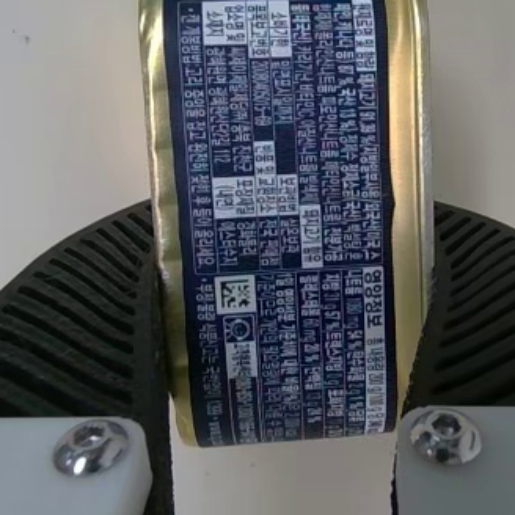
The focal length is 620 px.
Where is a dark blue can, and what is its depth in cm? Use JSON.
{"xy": [275, 90], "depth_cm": 9.9}
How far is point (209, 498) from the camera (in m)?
0.189
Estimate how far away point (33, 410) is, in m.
0.073
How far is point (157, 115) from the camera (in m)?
0.097
